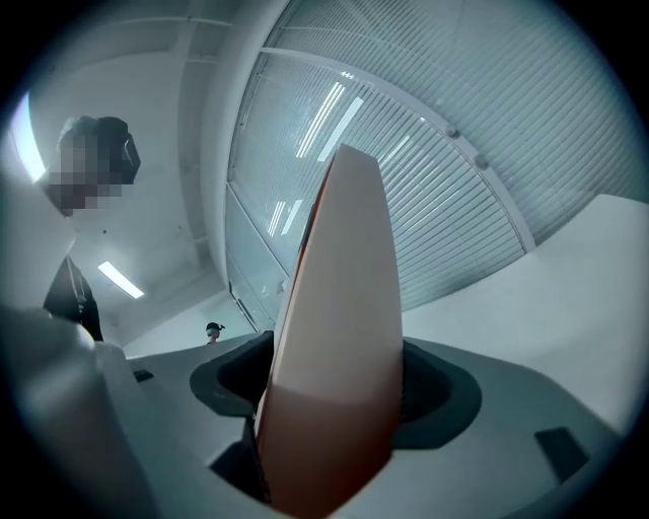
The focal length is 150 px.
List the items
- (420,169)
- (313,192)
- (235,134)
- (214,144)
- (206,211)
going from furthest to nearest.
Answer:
(206,211) > (214,144) > (235,134) > (313,192) > (420,169)

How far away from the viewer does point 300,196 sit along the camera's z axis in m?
0.734

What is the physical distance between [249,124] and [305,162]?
25.50 inches

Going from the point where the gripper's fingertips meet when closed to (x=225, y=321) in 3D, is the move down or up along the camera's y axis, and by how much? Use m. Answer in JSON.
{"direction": "down", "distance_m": 1.485}

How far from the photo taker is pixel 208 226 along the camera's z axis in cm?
238.9

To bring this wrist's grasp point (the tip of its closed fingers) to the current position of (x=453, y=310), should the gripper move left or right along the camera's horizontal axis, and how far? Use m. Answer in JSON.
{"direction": "right", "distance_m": 0.410}

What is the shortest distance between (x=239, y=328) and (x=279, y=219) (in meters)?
3.507

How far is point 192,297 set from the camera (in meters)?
3.035

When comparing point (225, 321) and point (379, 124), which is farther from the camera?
point (225, 321)

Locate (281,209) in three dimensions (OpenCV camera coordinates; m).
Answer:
(-0.258, -0.292, 0.866)

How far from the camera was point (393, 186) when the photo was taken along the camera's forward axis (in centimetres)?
45.3

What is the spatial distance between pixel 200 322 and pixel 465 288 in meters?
4.447

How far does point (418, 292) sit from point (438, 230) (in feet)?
0.807

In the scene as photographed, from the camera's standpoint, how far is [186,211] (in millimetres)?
2034

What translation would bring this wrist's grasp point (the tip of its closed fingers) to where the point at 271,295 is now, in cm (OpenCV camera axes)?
(-54.1, 32.8, 138.8)

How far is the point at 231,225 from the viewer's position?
152.7 cm

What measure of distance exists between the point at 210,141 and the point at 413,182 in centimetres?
201.6

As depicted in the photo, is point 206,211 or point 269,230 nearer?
point 269,230

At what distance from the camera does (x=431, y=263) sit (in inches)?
18.16

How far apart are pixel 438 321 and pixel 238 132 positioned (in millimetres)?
1612

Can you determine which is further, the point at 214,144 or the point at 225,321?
the point at 225,321

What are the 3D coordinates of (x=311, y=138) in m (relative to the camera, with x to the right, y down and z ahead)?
(-0.057, -0.524, 0.565)

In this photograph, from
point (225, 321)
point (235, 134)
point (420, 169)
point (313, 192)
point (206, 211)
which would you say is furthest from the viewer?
point (225, 321)

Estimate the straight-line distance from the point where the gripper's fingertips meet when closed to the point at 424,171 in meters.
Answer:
0.511

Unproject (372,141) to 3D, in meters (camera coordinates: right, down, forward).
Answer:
(0.161, -0.394, 0.429)

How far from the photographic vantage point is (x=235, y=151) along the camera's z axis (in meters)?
0.990

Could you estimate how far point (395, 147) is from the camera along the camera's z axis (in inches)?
15.54
